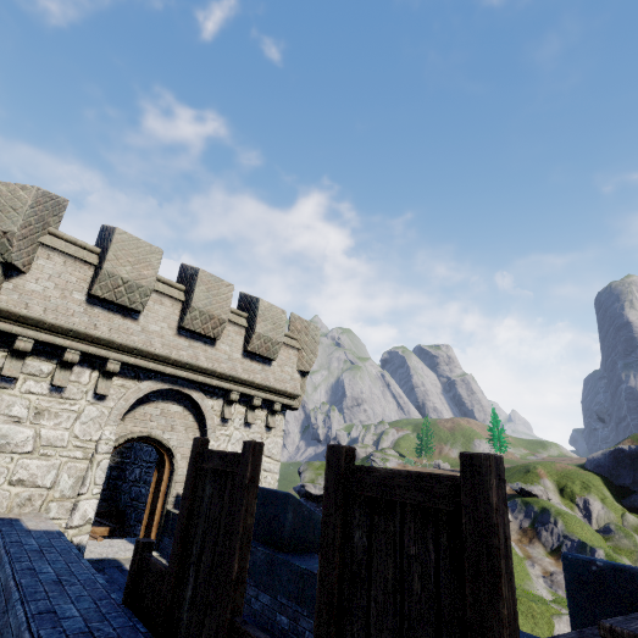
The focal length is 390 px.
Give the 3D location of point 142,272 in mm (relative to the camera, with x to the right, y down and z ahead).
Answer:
(-4599, -1202, 9777)

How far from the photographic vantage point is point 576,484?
200ft

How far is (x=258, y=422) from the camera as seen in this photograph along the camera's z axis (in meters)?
13.5

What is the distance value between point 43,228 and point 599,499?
237 ft

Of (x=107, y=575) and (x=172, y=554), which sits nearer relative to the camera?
(x=172, y=554)

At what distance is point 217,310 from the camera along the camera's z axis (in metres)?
11.5

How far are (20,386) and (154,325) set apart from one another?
10.7 ft

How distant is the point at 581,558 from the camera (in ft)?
14.1

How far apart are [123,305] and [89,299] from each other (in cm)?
78

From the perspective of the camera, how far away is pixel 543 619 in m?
29.4

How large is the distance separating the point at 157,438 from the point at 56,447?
8.70ft

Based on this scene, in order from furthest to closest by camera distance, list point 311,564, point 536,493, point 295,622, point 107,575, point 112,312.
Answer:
point 536,493
point 112,312
point 107,575
point 311,564
point 295,622

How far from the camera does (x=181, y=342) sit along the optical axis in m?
11.0

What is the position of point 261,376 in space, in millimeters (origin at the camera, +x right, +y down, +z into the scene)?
(-1997, 1932, 13313)

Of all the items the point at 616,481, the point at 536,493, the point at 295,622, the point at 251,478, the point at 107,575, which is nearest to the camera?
the point at 251,478

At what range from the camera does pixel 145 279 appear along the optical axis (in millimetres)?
9832

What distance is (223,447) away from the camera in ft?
40.3

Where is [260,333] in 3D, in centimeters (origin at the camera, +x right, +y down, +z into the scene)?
(-198, 47, 1284)

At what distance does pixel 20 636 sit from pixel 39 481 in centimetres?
600

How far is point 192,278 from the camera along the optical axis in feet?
37.2

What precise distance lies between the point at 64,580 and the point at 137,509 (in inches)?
490

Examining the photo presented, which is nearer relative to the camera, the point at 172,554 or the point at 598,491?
the point at 172,554

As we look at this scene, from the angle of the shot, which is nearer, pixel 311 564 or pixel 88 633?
pixel 88 633
